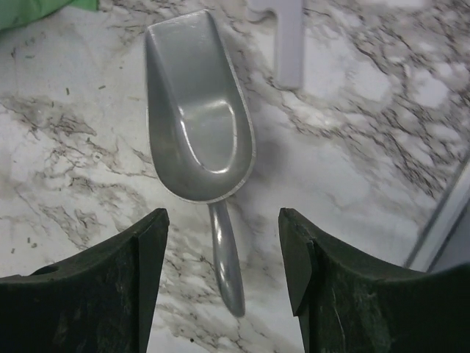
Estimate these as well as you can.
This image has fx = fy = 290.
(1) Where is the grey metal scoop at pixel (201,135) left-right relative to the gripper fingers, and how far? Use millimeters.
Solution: From here, 22 millimeters left.
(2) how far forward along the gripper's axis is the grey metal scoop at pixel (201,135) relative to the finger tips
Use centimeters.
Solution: I'd say 10.7 centimeters.
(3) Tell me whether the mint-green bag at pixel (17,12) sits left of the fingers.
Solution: yes
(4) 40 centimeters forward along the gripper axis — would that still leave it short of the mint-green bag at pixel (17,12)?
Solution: no
